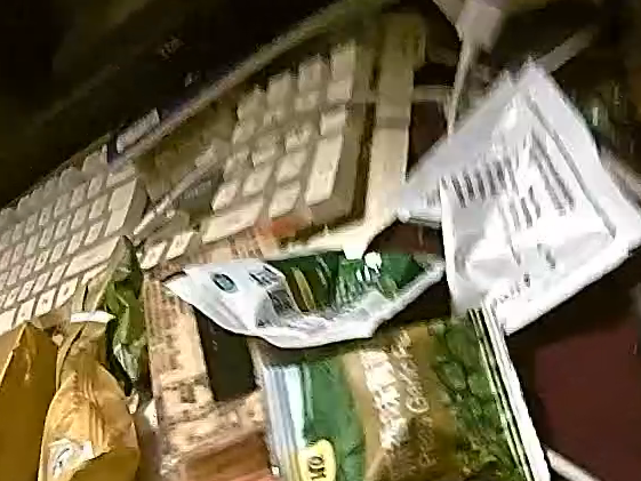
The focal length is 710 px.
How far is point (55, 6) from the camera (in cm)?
30.6
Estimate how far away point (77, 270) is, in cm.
32.7
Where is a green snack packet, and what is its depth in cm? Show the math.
Position in the image: (415, 406)
Opposite edges: (270, 444), (523, 396)
Size in the image = sqrt((523 - 270)^2 + (444 - 396)^2) = 258 px
True size ≈ 6.4 cm
Depth = focal length * true size / size in the image = 710 * 6.4 / 258 = 17.6 cm
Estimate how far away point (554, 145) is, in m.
0.189
